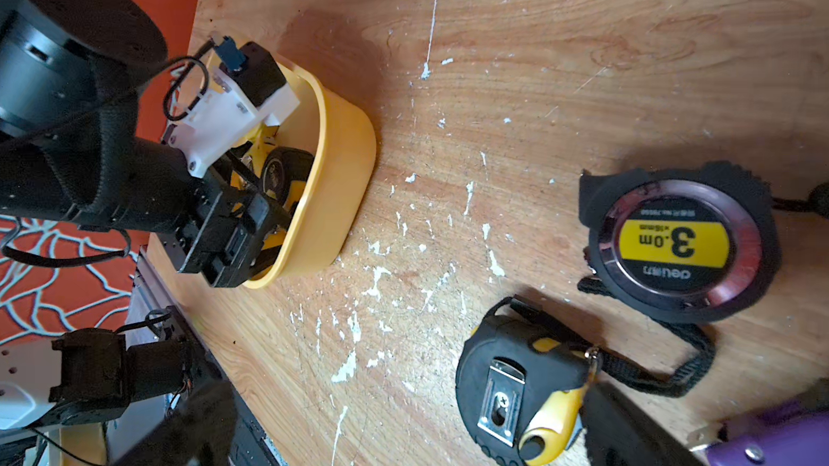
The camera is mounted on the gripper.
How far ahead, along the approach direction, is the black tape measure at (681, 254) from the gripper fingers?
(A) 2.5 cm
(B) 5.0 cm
B
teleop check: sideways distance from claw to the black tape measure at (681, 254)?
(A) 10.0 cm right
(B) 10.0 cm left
A
